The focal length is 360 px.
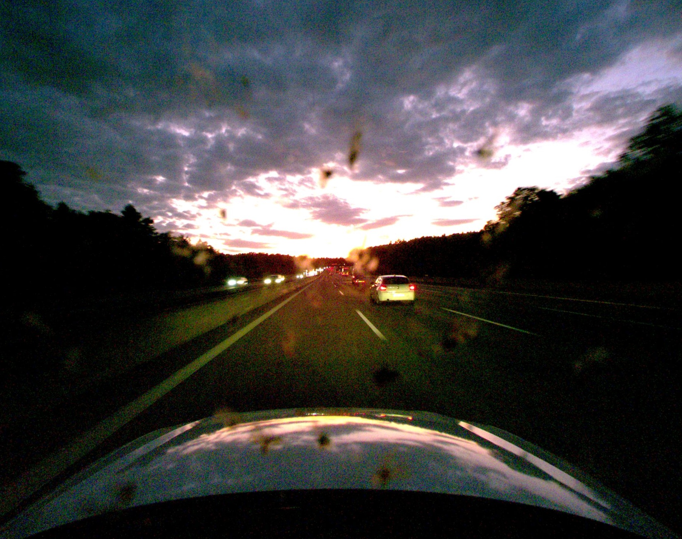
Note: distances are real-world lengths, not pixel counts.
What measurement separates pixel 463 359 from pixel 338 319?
5655 millimetres

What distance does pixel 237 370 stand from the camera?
18.2 feet

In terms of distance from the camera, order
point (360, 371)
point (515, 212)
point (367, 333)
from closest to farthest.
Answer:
point (360, 371)
point (367, 333)
point (515, 212)

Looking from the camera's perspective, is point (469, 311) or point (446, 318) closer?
point (446, 318)

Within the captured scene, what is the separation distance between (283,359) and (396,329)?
395cm

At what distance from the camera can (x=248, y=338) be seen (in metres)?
8.26

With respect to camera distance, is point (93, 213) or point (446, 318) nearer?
point (446, 318)

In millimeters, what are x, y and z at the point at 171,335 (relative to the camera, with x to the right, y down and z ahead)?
(-3647, 1406, 7513)

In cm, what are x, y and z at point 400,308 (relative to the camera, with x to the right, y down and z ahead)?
(247, 162, 1518)

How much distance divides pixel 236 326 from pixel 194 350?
3.26m

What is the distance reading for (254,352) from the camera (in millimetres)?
6805

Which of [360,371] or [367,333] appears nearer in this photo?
[360,371]

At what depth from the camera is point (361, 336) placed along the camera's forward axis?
27.6 ft

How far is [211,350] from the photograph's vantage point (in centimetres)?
703

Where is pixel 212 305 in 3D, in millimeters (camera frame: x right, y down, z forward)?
(-3916, 1097, 10727)

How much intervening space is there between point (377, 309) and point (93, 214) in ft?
263

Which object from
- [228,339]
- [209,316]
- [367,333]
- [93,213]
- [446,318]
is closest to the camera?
[228,339]

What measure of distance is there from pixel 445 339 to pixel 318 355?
10.3 ft

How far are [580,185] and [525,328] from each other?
63172mm

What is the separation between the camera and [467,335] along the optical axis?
27.9 ft

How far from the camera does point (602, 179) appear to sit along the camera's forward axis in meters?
58.3

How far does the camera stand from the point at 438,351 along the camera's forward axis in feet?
22.4

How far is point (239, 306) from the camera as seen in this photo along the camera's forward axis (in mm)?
13871
